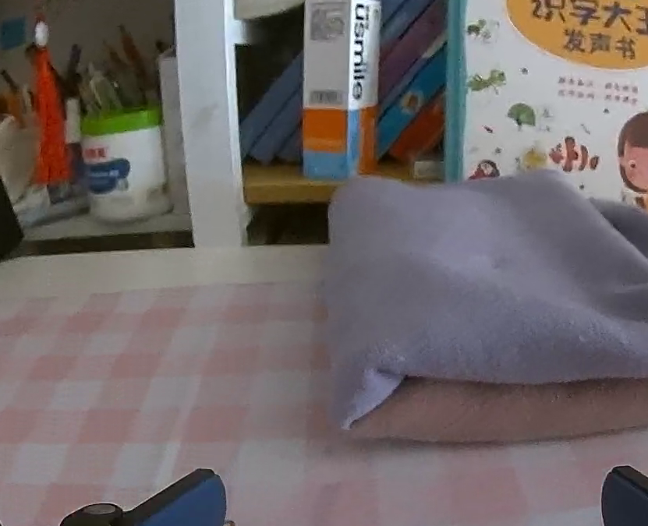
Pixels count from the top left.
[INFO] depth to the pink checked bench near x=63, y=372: 283 millimetres
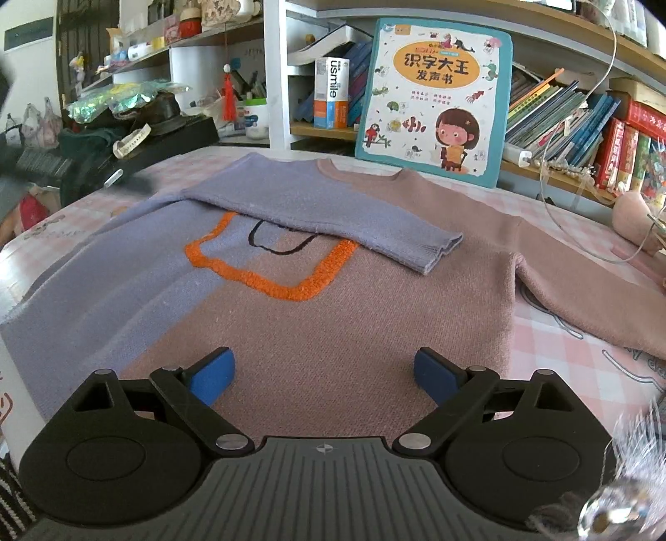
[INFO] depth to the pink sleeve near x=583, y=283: 211 millimetres
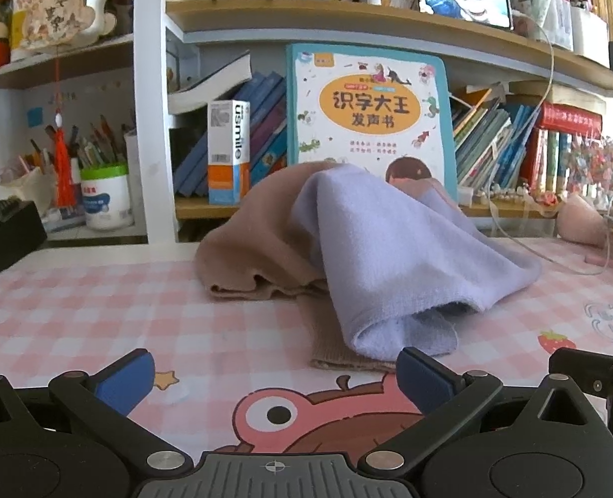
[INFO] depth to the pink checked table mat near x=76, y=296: 319 millimetres
